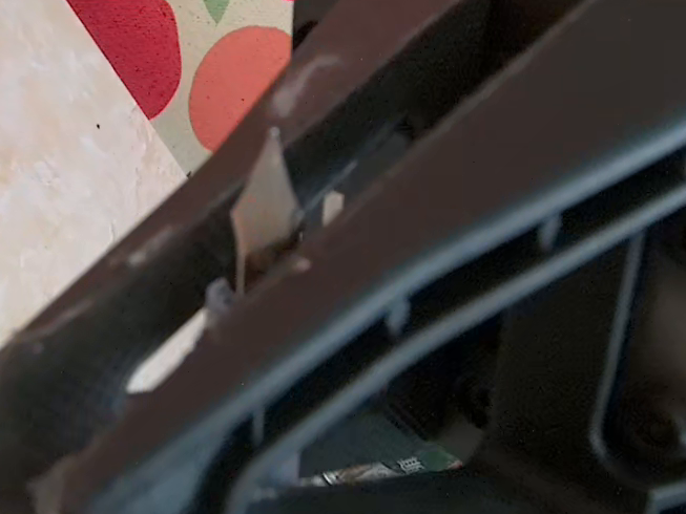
Work out how far the spot at pixel (676,436) is from the camera's viewpoint. Give it in mm. Just the number. Answer: 92
Check if the spot at pixel (531,491) is closer to camera than the spot at pixel (69,128). Answer yes or no. Answer: Yes
how far apart the spot at pixel (629,150) and the spot at pixel (562,338)
Give it in mm. Just the number. Answer: 27
Tell me whether the spot at pixel (596,504) is closer to the camera than the spot at pixel (629,150). Answer yes or no. Answer: No
Checking: how far is the spot at pixel (562,338) from my camera right now in mm? Just the number. Answer: 90
I'd like the distance from the camera to the spot at pixel (628,80). Give it in mm. Just the number. Answer: 75
